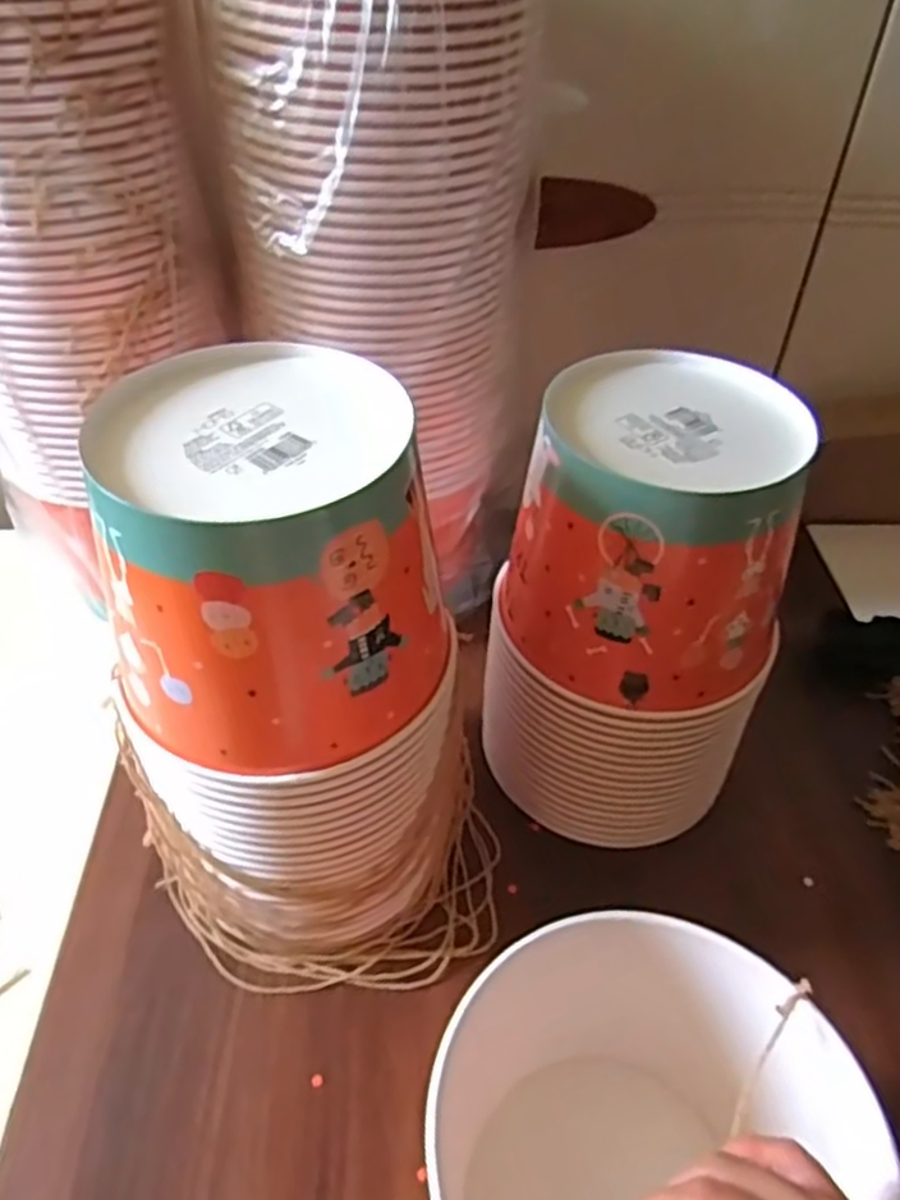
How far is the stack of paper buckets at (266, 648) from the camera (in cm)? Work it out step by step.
Edge pixels: (239, 344), (327, 947)
Real size ≈ 31.0 cm
Size in the image = √((327 − 239)² + (947 − 344)²) = 609 px
Focal length ≈ 850 px
Depth = focal length × real size / size in the image = 850 × 31.0 / 609 = 43.3 cm
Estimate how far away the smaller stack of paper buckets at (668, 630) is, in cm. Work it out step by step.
Edge pixels: (688, 350), (586, 844)
Real size ≈ 29.3 cm
Size in the image = √((688 − 586)² + (844 − 350)²) = 504 px
Depth = focal length × real size / size in the image = 850 × 29.3 / 504 = 49.4 cm
